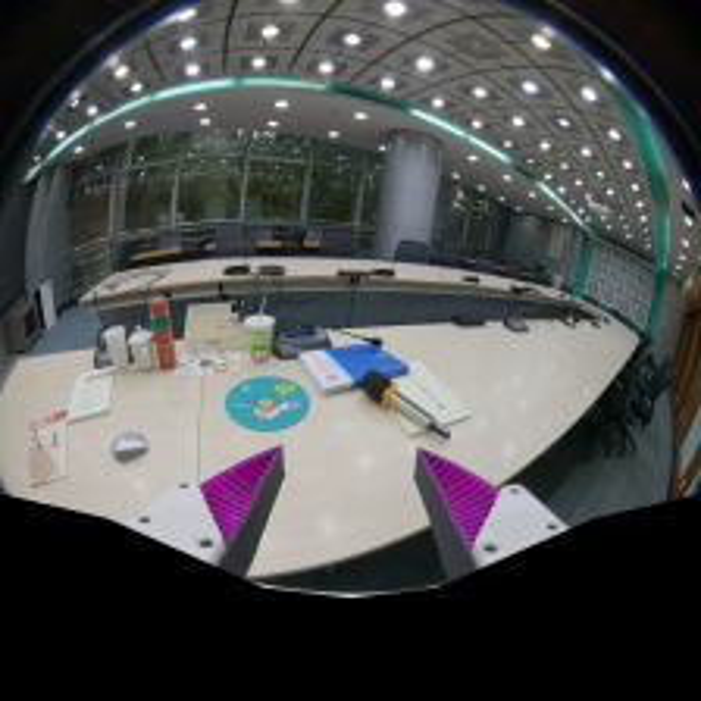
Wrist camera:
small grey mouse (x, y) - <129, 445>
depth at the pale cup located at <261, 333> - 77.4 cm
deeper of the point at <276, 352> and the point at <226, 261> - the point at <226, 261>
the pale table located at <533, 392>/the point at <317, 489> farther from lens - the pale table located at <533, 392>
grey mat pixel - not in view
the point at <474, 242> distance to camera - 764.9 cm
